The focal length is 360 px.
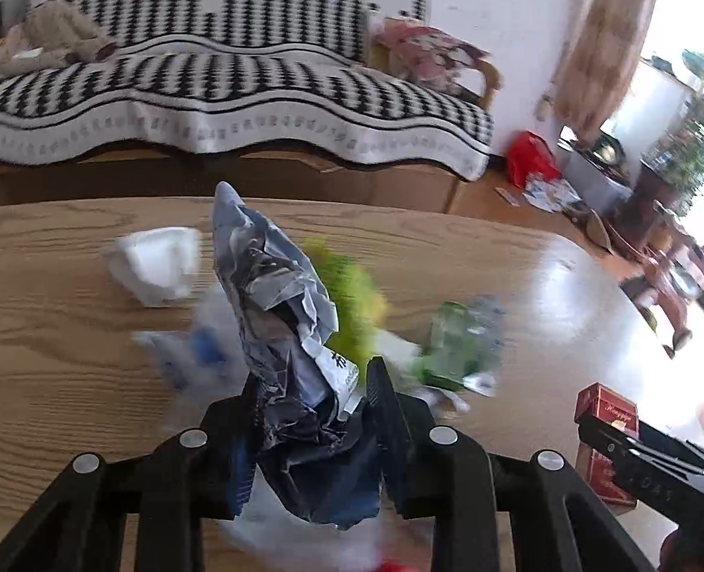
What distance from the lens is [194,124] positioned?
69.5 centimetres

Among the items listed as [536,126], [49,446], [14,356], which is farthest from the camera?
[536,126]

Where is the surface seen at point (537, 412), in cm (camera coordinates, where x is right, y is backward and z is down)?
(17.2, -28.6, 11.4)

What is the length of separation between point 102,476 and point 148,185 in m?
0.90

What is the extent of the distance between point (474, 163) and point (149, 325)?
1072mm

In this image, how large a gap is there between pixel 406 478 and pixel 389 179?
106.9 centimetres

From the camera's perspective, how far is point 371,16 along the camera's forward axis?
109.8cm

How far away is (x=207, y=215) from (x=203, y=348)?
8.55 inches

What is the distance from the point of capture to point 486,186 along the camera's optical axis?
1901mm

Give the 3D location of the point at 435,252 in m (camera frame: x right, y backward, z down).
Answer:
(0.100, -0.421, -0.040)

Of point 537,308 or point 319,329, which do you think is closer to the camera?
point 319,329

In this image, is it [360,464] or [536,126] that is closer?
[360,464]

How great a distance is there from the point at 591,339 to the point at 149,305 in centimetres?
49.4

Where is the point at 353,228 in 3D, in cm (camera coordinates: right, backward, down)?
(0.2, -41.1, -6.6)

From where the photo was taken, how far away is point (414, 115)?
2.962ft

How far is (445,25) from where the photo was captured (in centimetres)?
139.4

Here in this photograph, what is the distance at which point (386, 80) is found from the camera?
929 millimetres

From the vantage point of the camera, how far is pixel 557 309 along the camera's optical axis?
0.41 meters

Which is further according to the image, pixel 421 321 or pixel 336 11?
pixel 336 11

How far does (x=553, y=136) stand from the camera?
211.3 cm

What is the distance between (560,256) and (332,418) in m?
0.56

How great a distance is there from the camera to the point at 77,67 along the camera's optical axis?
0.60 meters

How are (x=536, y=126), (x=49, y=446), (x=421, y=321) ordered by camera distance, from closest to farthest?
(x=49, y=446) < (x=421, y=321) < (x=536, y=126)
